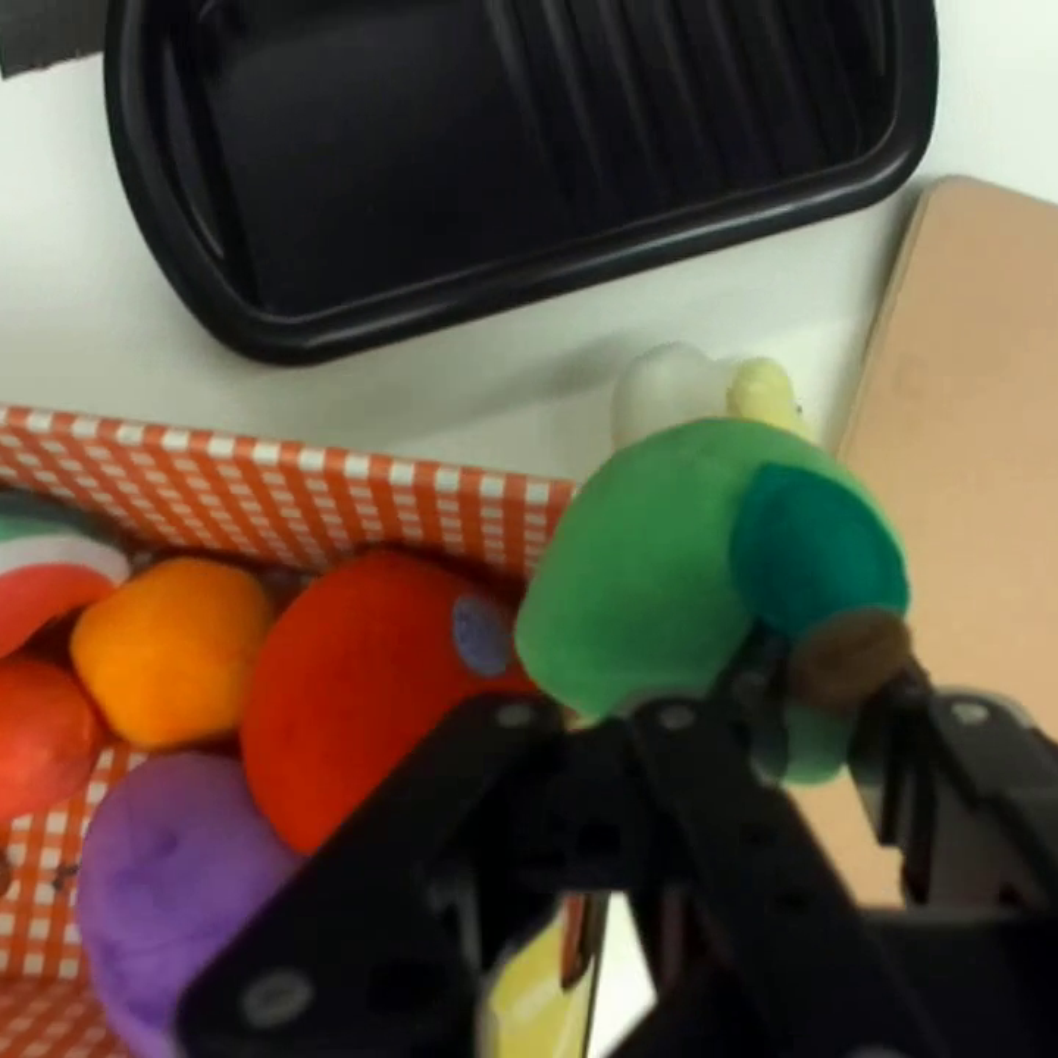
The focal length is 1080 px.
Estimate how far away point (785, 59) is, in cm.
35.2
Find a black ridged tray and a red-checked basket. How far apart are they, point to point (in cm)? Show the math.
Black ridged tray: pixel (366, 178), depth ~ 35.0 cm
Red-checked basket: pixel (322, 491), depth ~ 26.5 cm
Gap across the image ~ 10.5 cm
Depth gap = 35.0 - 26.5 = 8.5 cm
Total distance = sqrt(gap across the image**2 + depth gap**2) = sqrt(10.5**2 + 8.5**2) = 13.5 cm
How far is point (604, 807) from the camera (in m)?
0.110
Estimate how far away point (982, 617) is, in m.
0.332
